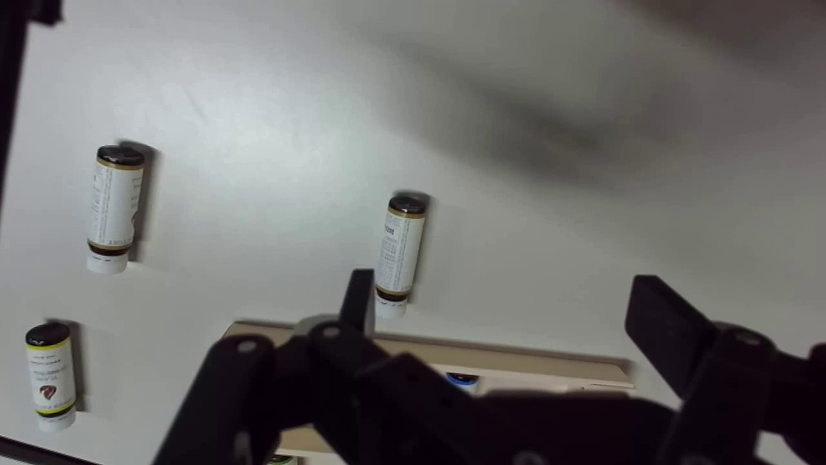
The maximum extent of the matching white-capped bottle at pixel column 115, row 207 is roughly 0.08 m.
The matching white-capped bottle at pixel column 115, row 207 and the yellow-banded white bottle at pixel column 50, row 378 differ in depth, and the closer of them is the matching white-capped bottle.
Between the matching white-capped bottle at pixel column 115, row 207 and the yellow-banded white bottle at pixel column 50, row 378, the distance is 0.14 m.
